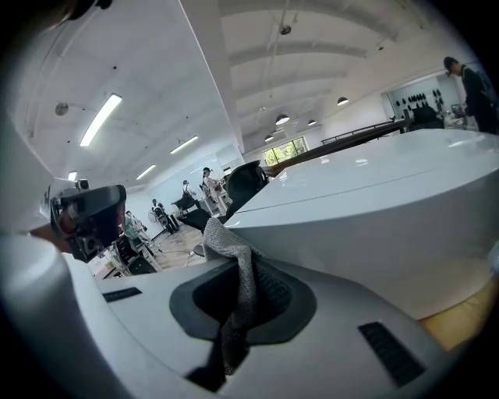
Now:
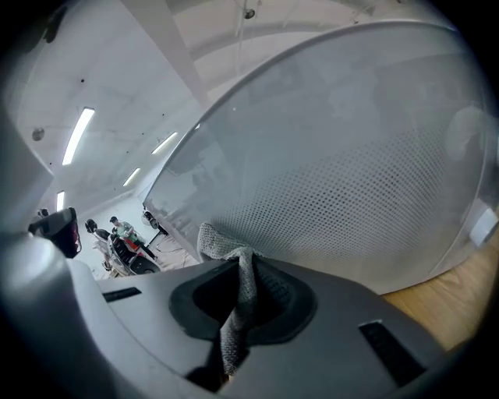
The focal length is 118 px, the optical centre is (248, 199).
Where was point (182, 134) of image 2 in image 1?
[204, 139]
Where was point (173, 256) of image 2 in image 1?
[175, 259]
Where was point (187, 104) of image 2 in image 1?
[212, 110]
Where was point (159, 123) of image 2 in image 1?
[182, 125]
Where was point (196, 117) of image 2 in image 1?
[219, 125]
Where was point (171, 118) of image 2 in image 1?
[195, 122]
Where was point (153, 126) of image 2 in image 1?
[175, 127]
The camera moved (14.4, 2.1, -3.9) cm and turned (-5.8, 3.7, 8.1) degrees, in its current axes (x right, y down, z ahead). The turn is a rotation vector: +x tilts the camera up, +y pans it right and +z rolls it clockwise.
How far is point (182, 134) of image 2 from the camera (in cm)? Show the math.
Same point in image 1: (204, 139)
Lens distortion: too large to triangulate
Depth by eye ~ 418.7 cm
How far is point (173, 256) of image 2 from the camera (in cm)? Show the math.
Same point in image 1: (175, 259)
Lens distortion: too large to triangulate
Depth by eye ~ 236.2 cm
